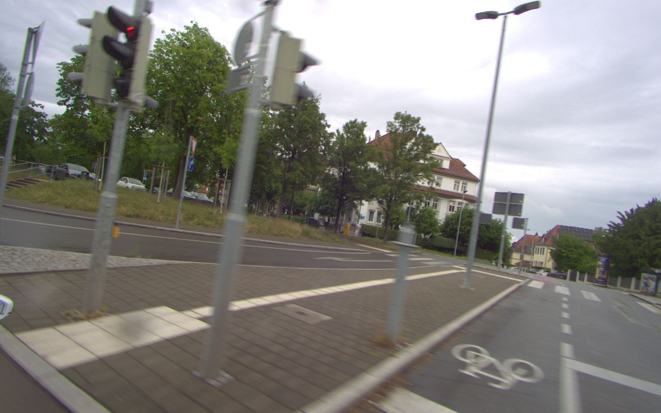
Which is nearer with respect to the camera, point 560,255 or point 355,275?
point 355,275

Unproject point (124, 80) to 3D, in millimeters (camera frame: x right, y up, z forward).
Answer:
(-2190, 1367, 3575)

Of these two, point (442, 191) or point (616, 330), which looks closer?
point (616, 330)

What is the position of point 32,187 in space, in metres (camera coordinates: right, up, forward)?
(-16.19, 1.48, 18.36)

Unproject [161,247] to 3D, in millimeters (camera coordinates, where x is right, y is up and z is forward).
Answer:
(-4625, -824, 9248)

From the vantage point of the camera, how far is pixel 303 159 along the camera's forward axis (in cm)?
1995

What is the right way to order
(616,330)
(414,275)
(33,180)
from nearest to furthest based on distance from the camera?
1. (616,330)
2. (414,275)
3. (33,180)

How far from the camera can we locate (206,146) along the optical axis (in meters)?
21.6

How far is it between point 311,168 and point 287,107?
17231mm

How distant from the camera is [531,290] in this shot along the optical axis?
1260 cm

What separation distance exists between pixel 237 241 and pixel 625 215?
183 ft

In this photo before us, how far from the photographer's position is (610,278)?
46.8 meters

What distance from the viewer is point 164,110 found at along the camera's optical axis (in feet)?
67.8

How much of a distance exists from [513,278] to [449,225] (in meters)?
31.4

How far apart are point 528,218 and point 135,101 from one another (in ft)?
63.9

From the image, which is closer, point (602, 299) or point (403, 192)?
point (602, 299)

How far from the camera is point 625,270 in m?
42.7

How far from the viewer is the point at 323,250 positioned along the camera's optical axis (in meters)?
15.0

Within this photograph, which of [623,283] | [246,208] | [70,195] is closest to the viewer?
[246,208]

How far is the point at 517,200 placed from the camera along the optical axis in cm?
1984

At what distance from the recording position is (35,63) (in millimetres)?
5435

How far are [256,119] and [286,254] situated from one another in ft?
30.1

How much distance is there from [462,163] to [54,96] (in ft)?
167
